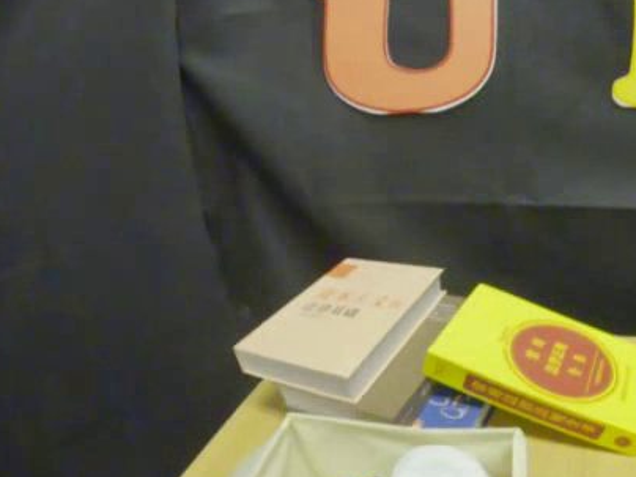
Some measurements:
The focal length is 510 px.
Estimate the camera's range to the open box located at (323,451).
38.6 cm.
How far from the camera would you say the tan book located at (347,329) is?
54.8 cm.
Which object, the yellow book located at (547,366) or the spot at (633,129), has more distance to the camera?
The spot at (633,129).
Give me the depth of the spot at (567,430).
42.9 cm.
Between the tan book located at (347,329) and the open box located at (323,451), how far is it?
18.5 cm.
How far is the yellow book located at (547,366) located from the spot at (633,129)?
40.5 cm.
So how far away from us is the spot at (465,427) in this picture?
46.3 cm.
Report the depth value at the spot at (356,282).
64.9 cm.
